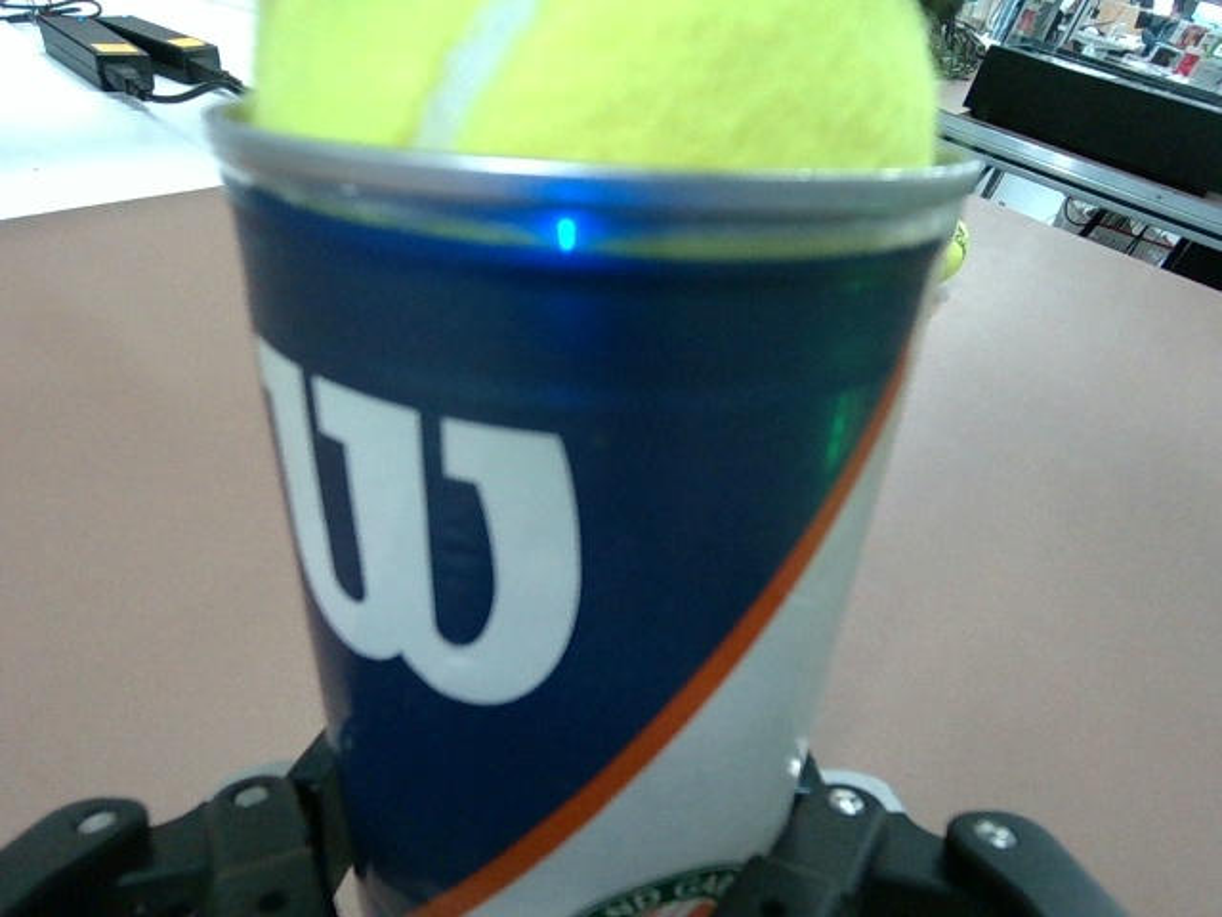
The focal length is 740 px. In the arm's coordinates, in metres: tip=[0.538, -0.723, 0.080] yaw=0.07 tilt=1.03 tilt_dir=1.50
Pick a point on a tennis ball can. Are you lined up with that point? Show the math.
Tennis ball can: pixel (583, 402)
Spot straight below the gripper: (523, 898)
Offset right in the picture ≈ -0.018 m (measured in the arm's xy plane; from this camera angle, the point appears right of the landing spot)
Offset up in the picture ≈ -0.037 m (measured in the arm's xy plane; from this camera angle, the point appears above the landing spot)
Picture right, in the arm's axes = (cos(yaw), sin(yaw)) = (cos(0.07), sin(0.07)) = (0.998, 0.070)
Picture up, in the arm's axes = (-sin(yaw), cos(yaw)) = (-0.070, 0.998)
Move = offset right × picture right + offset up × picture up = -0.018 × (0.998, 0.070) + (-0.037) × (-0.070, 0.998) = (-0.015, -0.038) m
Goal = tip + move = (0.538, -0.723) + (-0.015, -0.038) = (0.523, -0.761) m
Distance to move = √((-0.015)² + (-0.038)²) = 0.041 m
Lined up (within 0.02 m)? 0.041 ≥ 0.02, so no
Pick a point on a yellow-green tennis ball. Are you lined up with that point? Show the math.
Yellow-green tennis ball: pixel (673, 85)
Spot straight below the gripper: (523, 898)
Offset right in the picture ≈ -0.015 m (measured in the arm's xy plane; from this camera angle, the point appears right of the landing spot)
Offset up in the picture ≈ -0.025 m (measured in the arm's xy plane; from this camera angle, the point appears above the landing spot)
Picture right, in the arm's axes = (cos(yaw), sin(yaw)) = (cos(0.07), sin(0.07)) = (0.998, 0.070)
Picture up, in the arm's axes = (-sin(yaw), cos(yaw)) = (-0.070, 0.998)
Move = offset right × picture right + offset up × picture up = -0.015 × (0.998, 0.070) + (-0.025) × (-0.070, 0.998) = (-0.013, -0.026) m
Goal = tip + move = (0.538, -0.723) + (-0.013, -0.026) = (0.525, -0.749) m
Distance to move = √((-0.013)² + (-0.026)²) = 0.029 m
Lined up (within 0.02 m)? 0.029 ≥ 0.02, so no
